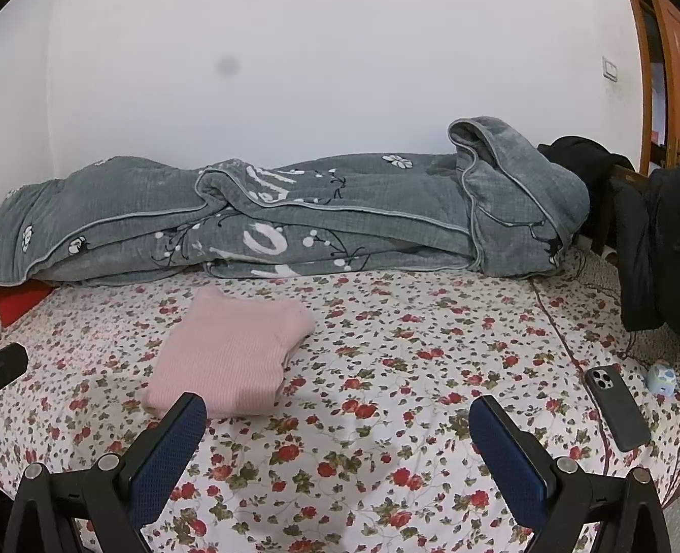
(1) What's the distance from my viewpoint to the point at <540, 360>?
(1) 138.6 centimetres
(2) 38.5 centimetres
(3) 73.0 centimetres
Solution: 2
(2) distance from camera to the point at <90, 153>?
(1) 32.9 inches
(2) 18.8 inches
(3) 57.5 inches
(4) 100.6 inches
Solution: 1
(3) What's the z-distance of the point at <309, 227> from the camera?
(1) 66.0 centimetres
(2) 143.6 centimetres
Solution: 1
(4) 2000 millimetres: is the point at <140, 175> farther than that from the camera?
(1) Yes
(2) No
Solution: 2
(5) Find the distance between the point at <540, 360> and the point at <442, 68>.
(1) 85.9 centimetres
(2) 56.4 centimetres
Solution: 1
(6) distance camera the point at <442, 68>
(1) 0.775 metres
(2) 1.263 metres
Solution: 1
